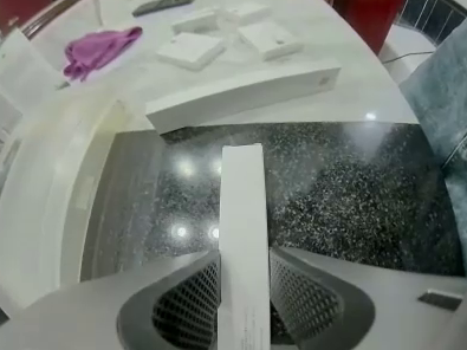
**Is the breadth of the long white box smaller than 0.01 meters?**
No.

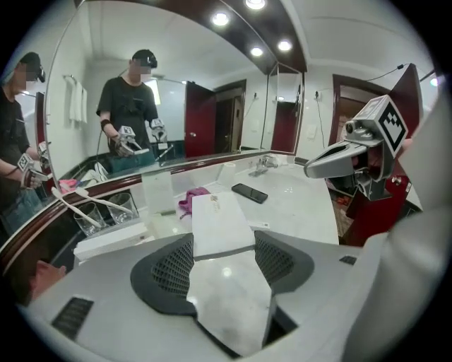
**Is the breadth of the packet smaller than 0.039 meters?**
No.

